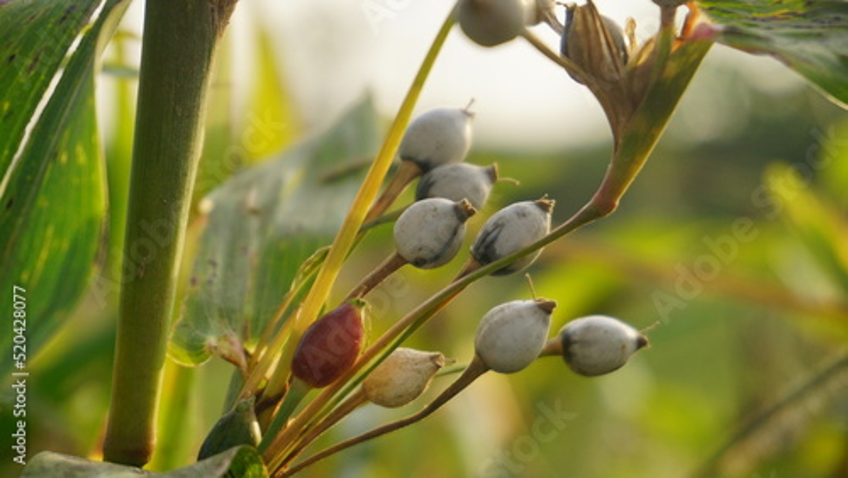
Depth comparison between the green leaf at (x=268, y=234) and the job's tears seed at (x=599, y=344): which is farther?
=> green leaf
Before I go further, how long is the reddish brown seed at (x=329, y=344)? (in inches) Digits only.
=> 0.4
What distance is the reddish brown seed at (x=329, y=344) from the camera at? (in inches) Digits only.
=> 7.6
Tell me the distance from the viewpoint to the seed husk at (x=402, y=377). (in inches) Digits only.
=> 7.9
